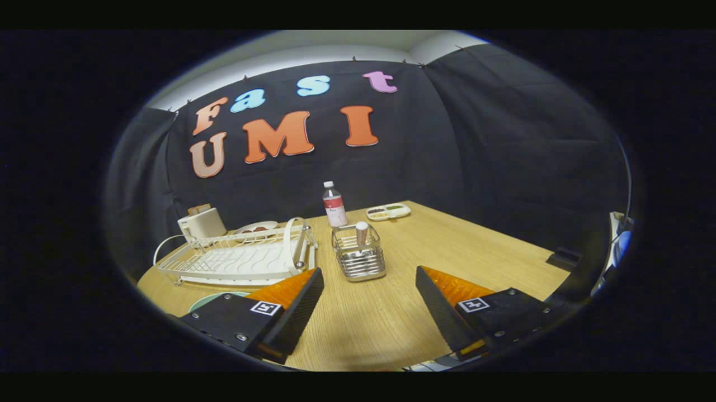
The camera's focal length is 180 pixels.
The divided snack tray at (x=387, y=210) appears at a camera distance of 0.678 metres.
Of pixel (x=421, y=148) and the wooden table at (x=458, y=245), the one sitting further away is pixel (x=421, y=148).
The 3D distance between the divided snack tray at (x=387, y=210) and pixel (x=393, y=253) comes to 0.291 metres.
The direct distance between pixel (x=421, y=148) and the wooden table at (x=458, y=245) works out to 0.627 metres.
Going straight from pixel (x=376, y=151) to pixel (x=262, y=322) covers 0.835 metres.
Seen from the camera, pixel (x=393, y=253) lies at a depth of 0.408 metres.
